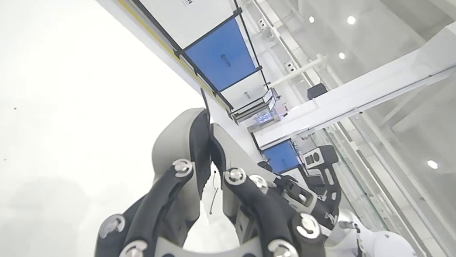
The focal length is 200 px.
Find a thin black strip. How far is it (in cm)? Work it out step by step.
Pixel: (238, 12)
Endpoints: (183, 52), (241, 9)
Apparent size = sqrt((241 - 183)**2 + (52 - 9)**2) = 72 px
Actual size ~ 88.0 cm
Depth = focal length * actual size / apparent size = 200 * 88.0 / 72 = 244.4 cm
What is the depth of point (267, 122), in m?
3.891
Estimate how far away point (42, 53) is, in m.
0.232
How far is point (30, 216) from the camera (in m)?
0.155
